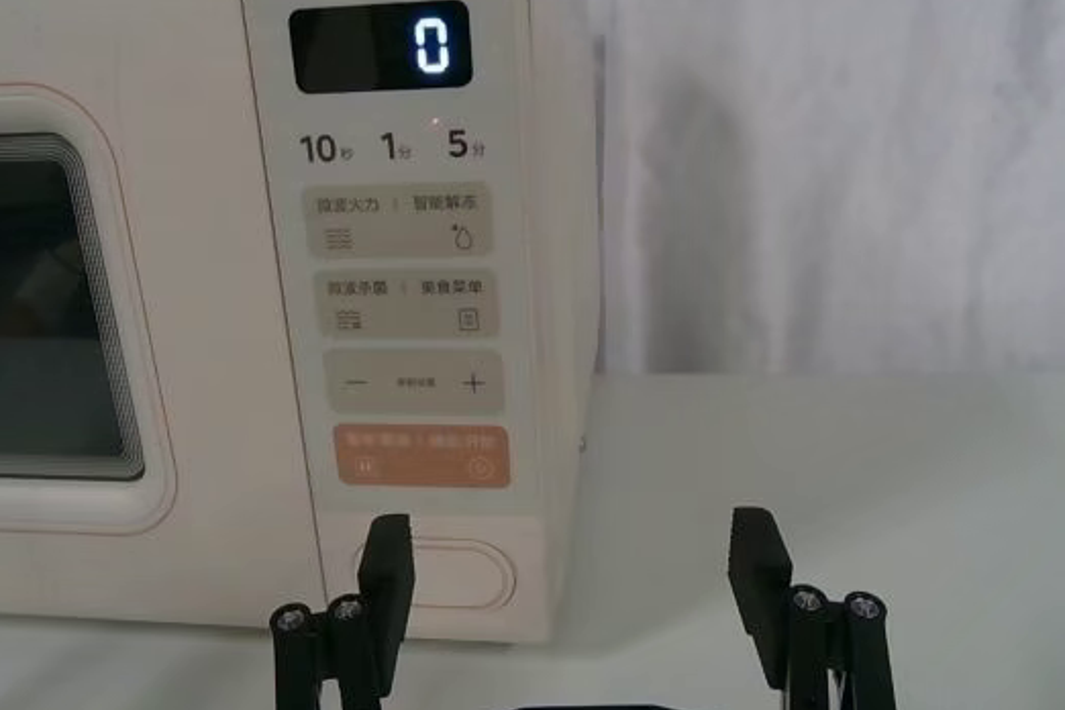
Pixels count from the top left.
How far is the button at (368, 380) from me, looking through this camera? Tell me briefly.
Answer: Approximately 10.1 inches.
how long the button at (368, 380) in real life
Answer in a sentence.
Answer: It's about 2.2 inches long.
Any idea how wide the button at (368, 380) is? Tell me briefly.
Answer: 0.8 inches, roughly.
